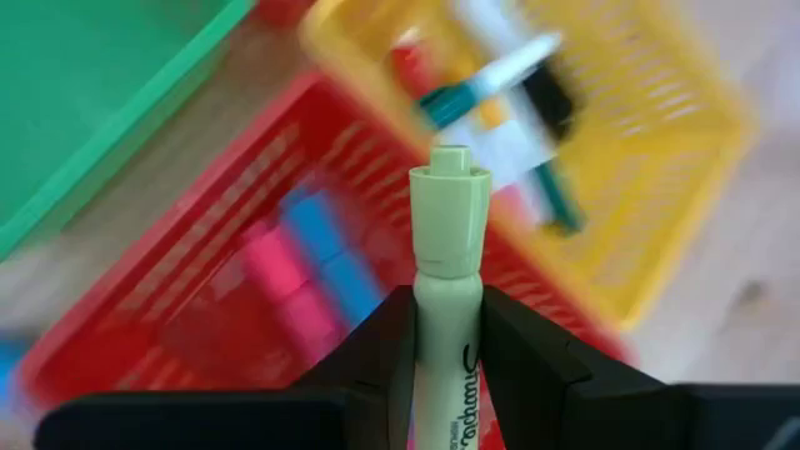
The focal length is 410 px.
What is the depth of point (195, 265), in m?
0.148
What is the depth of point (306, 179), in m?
0.165
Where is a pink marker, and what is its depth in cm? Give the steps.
Location: (270, 254)
Edges: (271, 302), (310, 279)
Size in the image = sqrt((310 - 271)^2 + (302 - 279)^2) = 45 px
True size ≈ 1.7 cm
Distance = focal length * true size / size in the image = 410 * 1.7 / 45 = 15.5 cm
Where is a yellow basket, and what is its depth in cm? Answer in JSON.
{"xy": [651, 151], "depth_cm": 19.9}
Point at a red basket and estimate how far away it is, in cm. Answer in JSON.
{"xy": [163, 330], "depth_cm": 14.8}
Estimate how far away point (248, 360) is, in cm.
15.8
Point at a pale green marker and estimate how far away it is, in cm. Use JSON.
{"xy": [451, 185], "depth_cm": 7.8}
